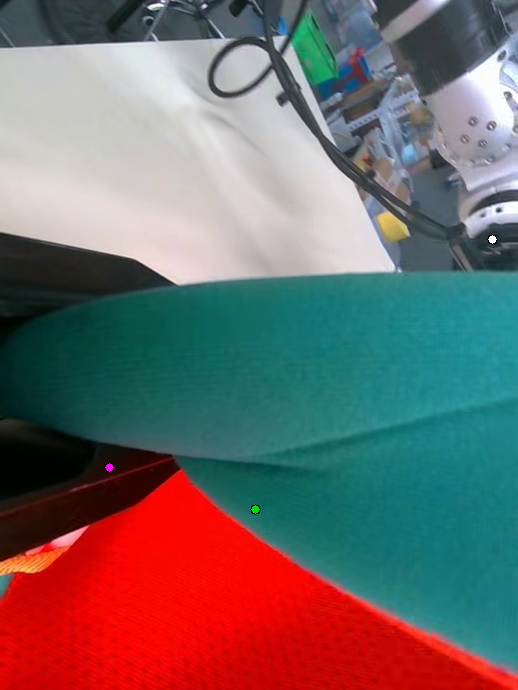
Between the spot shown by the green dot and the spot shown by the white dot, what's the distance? 25.8 centimeters
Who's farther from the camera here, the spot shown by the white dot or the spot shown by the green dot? the spot shown by the white dot
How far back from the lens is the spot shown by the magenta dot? 6.0 centimeters
